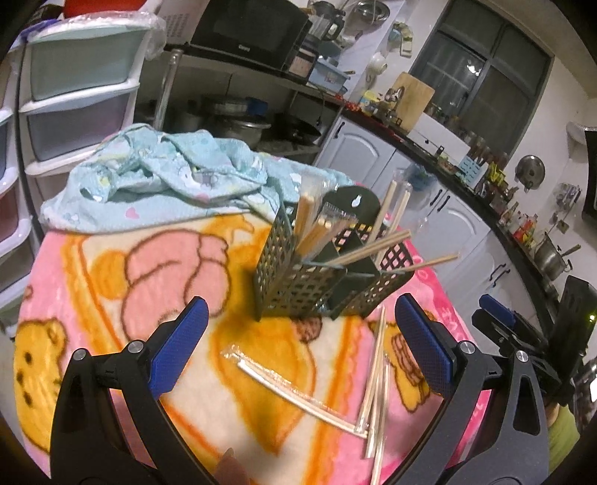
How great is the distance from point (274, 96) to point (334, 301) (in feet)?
4.667

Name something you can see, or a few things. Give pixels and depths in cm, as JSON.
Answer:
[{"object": "crumpled pale blue patterned cloth", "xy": [164, 175], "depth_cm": 31.4}]

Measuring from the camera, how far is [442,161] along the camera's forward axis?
142.6cm

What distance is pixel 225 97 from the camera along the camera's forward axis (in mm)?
810

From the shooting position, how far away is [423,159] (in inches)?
47.13

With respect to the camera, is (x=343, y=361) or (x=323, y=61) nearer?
(x=343, y=361)

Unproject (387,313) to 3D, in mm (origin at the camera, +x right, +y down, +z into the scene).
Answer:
(151, 130, 356)

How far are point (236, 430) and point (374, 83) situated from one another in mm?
2199

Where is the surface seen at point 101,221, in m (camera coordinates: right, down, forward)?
(-0.271, -0.022, 0.230)

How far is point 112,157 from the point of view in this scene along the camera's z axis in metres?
0.302

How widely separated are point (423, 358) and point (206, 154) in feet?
1.504

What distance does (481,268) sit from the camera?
1.024m

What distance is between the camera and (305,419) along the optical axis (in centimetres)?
18.6

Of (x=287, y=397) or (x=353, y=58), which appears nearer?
(x=287, y=397)

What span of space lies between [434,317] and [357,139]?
125.3 centimetres

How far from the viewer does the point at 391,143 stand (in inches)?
49.69

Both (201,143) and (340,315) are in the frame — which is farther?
(201,143)

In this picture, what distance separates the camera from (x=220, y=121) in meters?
0.776
